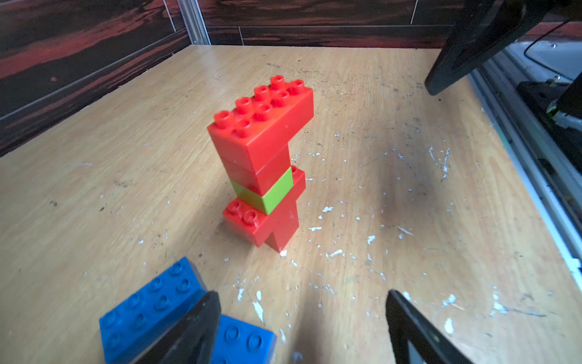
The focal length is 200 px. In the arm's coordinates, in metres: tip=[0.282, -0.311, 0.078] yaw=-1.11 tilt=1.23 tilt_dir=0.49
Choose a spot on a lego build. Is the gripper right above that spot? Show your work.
Lego build: pixel (264, 156)
Spot straight below the gripper: (306, 331)
Offset right in the picture ≈ -0.016 m
Offset up in the picture ≈ 0.060 m
Picture right, in the arm's axes = (cos(yaw), sin(yaw)) = (cos(-1.11), sin(-1.11)) = (0.445, -0.896)
Picture up, in the arm's axes = (-sin(yaw), cos(yaw)) = (0.896, 0.445)
Move = offset right × picture right + offset up × picture up = -0.016 × (0.445, -0.896) + 0.060 × (0.896, 0.445) = (0.047, 0.041) m
New position = tip + move = (0.282, -0.311) + (0.047, 0.041) = (0.329, -0.270) m
Length of the move = √(0.047² + 0.041²) = 0.062 m
Lined up (within 0.02 m)? 0.062 ≥ 0.02, so no
